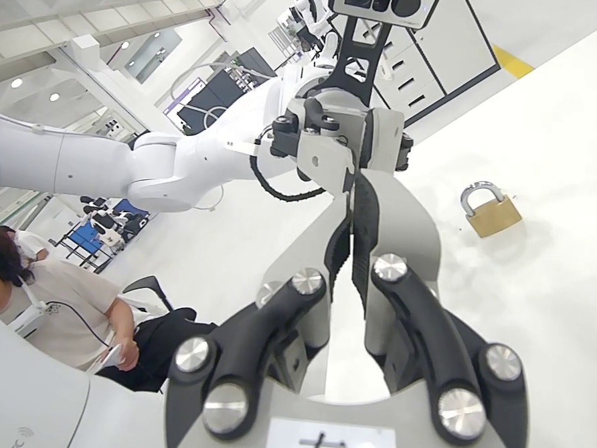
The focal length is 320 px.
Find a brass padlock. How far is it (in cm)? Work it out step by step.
Pixel: (498, 214)
Edges: (467, 221), (506, 195)
Apparent span = √((506 − 467)² + (221 − 195)²) = 47 px
Actual span ≈ 4.2 cm
Depth = focal length × actual span / apparent span = 320 × 4.2 / 47 = 28.6 cm
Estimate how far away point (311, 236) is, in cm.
10.9
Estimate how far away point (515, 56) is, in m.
1.957
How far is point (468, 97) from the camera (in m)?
1.905
